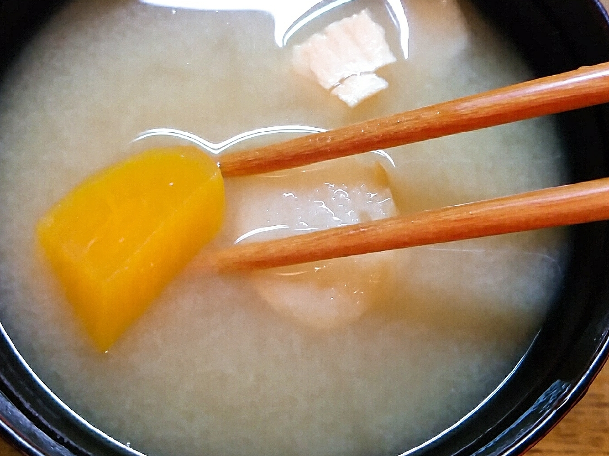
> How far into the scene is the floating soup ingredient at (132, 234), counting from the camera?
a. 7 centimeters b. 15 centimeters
b
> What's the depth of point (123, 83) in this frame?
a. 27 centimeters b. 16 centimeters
b
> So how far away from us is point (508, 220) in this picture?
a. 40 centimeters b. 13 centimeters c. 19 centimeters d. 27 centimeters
b
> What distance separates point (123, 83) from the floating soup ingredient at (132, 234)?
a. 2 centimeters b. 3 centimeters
b
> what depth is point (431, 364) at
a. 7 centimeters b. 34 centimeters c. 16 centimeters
c
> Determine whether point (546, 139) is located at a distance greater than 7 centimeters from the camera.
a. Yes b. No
a
